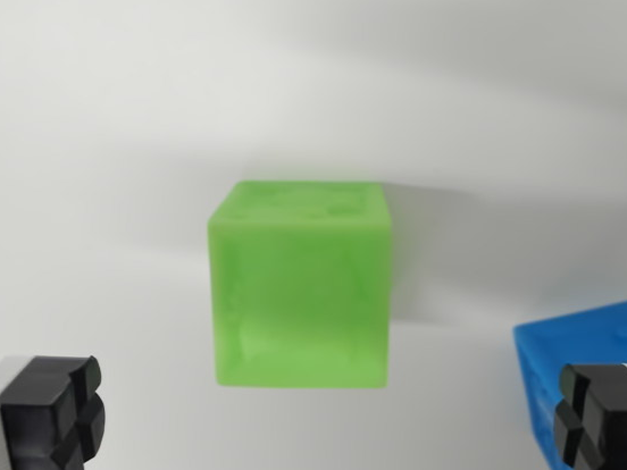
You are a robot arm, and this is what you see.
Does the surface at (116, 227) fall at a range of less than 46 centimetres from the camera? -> yep
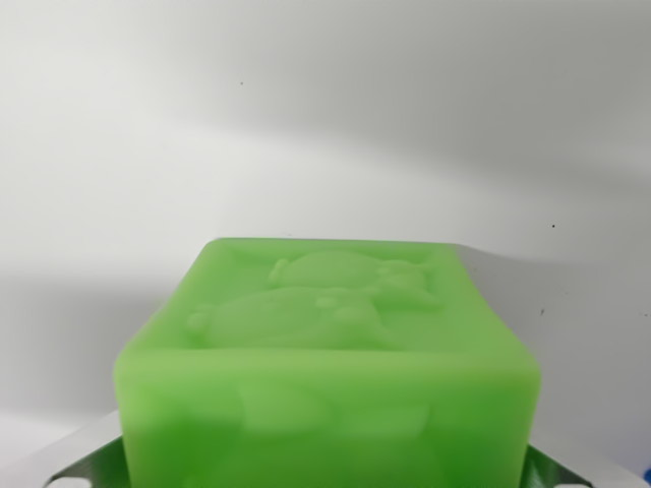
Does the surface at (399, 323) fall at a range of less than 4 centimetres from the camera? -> nope
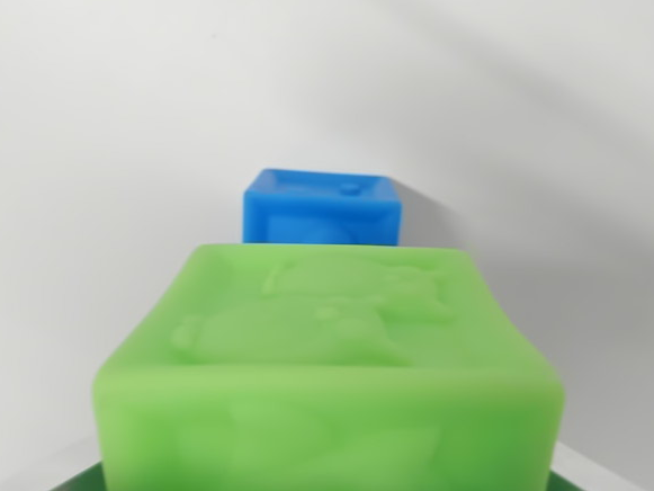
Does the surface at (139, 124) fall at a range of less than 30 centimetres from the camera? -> yep
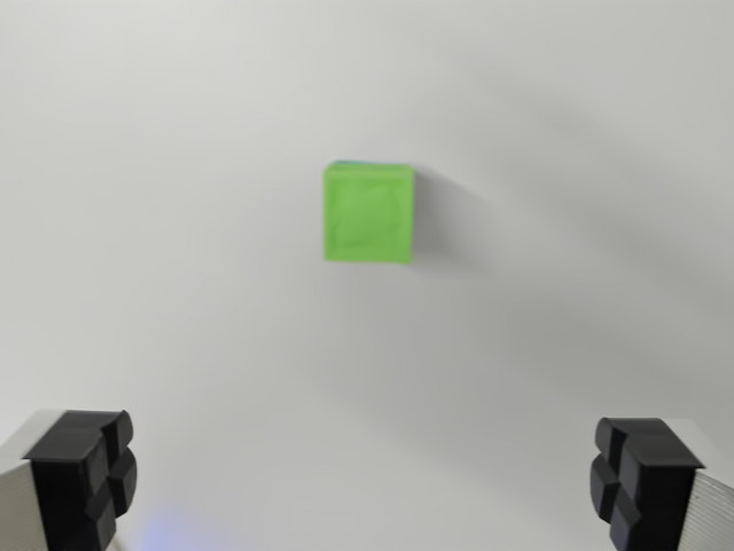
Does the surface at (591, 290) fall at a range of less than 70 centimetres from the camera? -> yep
